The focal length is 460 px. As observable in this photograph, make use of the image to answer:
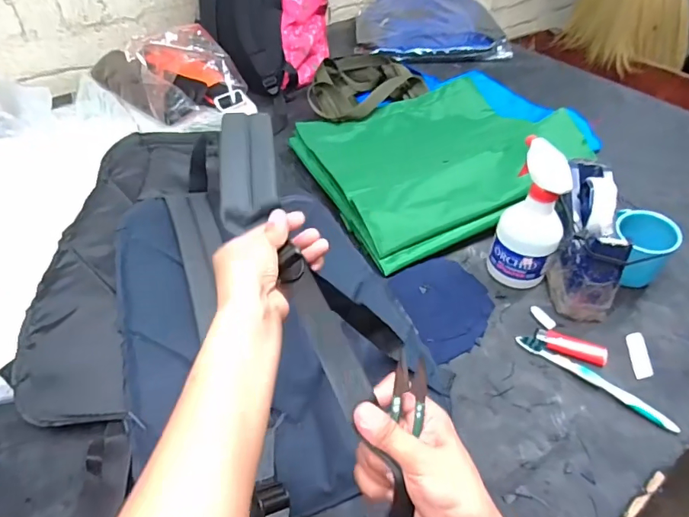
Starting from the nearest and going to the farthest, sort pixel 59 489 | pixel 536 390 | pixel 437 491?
pixel 437 491 < pixel 59 489 < pixel 536 390

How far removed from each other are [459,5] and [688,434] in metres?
1.177

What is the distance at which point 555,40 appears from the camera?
170.4 cm

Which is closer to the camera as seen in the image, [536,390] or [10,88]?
[536,390]

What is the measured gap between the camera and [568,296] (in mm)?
573

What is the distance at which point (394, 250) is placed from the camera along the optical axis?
0.636 meters

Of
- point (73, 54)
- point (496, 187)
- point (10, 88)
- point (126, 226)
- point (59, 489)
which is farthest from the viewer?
point (73, 54)

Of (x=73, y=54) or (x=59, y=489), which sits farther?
(x=73, y=54)

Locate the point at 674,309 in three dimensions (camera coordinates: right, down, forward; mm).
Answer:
(434, 67, 599)

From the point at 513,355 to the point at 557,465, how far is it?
12.9cm

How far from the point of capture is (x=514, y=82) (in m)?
1.084

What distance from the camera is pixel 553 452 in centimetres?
46.9

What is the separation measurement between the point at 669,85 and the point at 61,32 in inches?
69.42

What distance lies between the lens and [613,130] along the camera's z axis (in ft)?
3.136

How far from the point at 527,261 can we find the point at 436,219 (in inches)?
5.36

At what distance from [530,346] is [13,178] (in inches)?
32.51

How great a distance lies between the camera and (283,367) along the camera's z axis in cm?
48.7

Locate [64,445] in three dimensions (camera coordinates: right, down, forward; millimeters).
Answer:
(-291, 194, 474)

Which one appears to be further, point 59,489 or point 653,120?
point 653,120

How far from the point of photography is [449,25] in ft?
3.797

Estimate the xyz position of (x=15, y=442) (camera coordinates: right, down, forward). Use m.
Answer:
(-0.346, 0.193, 0.479)

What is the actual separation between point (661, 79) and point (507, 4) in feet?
1.955

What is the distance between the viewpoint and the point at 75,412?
0.467m
